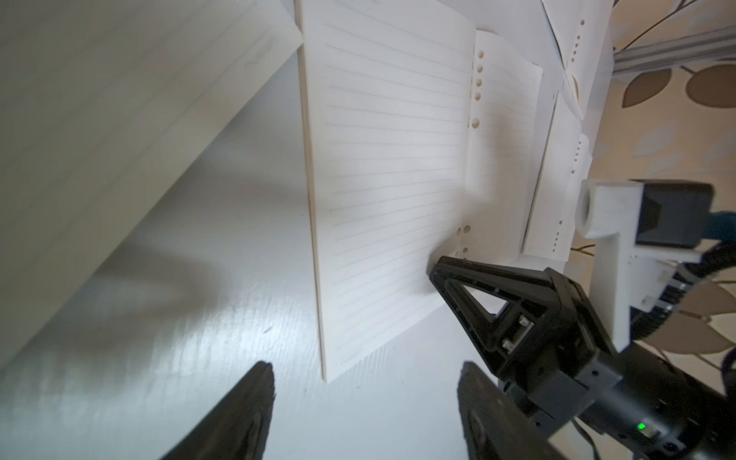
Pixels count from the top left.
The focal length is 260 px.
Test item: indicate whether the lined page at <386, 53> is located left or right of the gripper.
right
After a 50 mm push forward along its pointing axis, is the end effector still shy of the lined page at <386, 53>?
yes
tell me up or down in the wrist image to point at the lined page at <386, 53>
up
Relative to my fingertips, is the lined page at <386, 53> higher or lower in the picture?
higher
